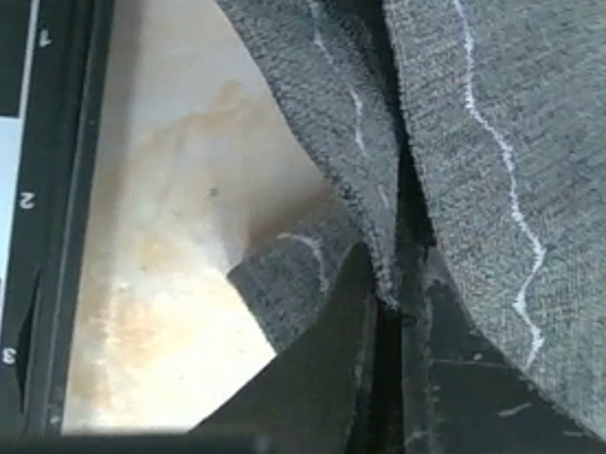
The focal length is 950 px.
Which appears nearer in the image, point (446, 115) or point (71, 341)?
point (446, 115)

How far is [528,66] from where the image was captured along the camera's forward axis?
0.178 meters

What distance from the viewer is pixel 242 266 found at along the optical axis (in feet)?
0.794

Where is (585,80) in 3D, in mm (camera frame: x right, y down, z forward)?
(58, -30, 188)

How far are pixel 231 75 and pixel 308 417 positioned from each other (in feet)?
0.526

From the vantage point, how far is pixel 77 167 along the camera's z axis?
212mm

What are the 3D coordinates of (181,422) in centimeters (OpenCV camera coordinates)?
(-3.1, 5.1, 25.7)

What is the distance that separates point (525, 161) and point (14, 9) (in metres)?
0.110

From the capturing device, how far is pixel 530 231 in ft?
0.592

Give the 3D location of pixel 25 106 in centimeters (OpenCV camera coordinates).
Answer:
(-5.8, -2.6, 20.6)

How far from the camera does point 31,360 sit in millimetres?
222

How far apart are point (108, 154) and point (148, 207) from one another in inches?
0.64

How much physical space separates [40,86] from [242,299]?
0.232 ft

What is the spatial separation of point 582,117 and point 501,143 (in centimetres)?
2.6

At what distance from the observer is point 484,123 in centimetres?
17.1

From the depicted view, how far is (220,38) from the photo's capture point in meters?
0.232

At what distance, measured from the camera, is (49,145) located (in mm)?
210

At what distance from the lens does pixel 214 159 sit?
0.786 feet

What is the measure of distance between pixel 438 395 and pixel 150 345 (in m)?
0.169
